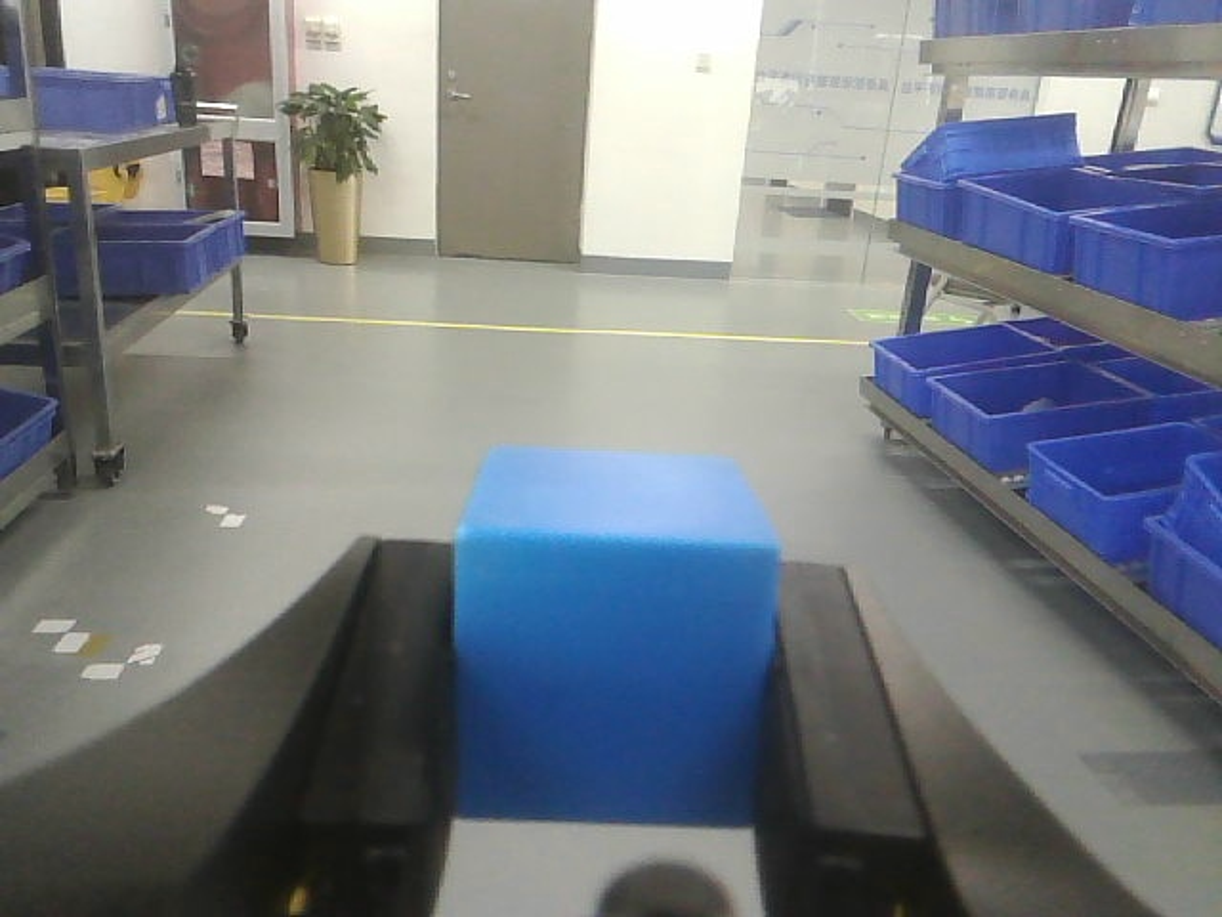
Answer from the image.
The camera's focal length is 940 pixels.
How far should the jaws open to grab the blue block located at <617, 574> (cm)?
3.2 centimeters
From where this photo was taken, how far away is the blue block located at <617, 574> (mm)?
91 millimeters
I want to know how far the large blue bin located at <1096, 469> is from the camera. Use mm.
2193 millimeters
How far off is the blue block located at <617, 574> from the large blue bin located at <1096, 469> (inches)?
94.7 inches
